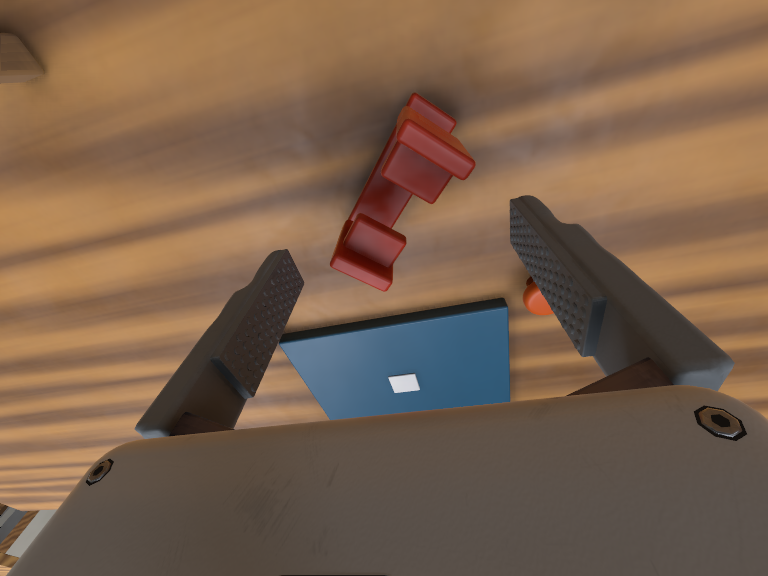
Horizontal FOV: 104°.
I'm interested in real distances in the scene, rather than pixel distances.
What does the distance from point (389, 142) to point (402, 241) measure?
0.183 ft

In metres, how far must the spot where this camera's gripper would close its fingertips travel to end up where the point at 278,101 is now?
0.095

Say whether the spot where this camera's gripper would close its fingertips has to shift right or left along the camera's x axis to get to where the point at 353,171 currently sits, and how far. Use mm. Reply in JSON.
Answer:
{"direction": "left", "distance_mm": 23}

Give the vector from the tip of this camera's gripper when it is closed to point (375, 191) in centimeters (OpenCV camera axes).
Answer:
(-1.1, -3.4, 2.4)

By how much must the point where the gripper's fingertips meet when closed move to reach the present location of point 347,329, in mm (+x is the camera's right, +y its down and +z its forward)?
(-34, 53, 89)

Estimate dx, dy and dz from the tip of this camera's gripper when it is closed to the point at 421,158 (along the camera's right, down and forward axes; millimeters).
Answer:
(9, -29, -30)

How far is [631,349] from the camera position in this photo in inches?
2.62

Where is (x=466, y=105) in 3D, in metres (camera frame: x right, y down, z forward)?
(0.041, -0.091, 0.149)

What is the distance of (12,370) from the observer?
30.2 centimetres

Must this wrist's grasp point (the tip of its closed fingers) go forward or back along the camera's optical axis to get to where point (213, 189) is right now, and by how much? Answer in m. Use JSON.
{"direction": "forward", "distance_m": 0.035}

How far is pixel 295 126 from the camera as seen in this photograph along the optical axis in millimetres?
158

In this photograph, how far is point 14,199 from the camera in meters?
0.189

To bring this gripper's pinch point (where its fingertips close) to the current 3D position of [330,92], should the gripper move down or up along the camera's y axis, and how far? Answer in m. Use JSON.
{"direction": "up", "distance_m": 0.076}

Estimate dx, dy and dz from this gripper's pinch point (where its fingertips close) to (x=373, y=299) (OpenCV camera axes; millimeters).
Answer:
(-14, 29, 81)

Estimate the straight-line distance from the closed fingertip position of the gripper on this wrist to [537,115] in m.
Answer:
0.097

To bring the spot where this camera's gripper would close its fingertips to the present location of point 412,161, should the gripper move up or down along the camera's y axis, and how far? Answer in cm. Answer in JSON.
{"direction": "up", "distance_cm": 2.8}

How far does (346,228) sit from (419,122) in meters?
0.064

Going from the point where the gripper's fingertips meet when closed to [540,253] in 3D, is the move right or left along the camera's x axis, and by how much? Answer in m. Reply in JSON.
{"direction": "right", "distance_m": 0.047}

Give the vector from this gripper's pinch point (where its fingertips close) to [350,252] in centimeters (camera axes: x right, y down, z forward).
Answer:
(-2.1, 0.4, -0.7)

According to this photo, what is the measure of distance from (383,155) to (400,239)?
0.052 m
